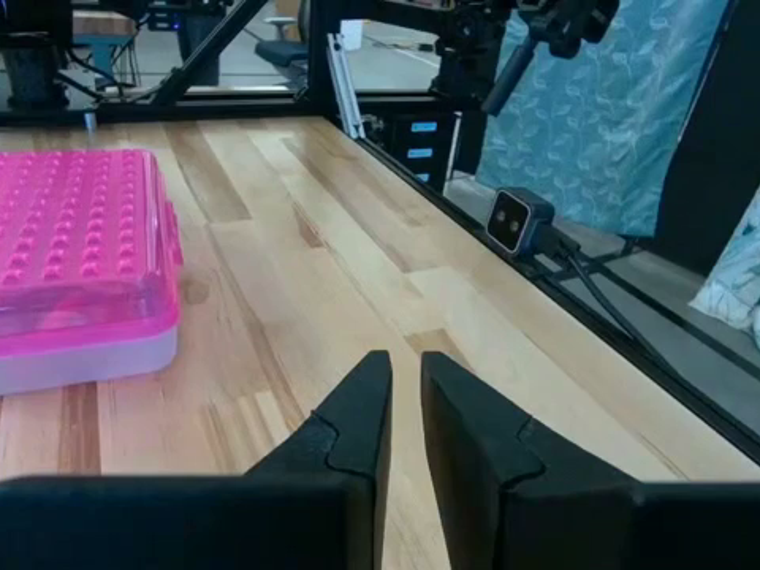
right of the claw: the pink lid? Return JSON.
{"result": false}

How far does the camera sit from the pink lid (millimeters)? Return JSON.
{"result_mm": 250}

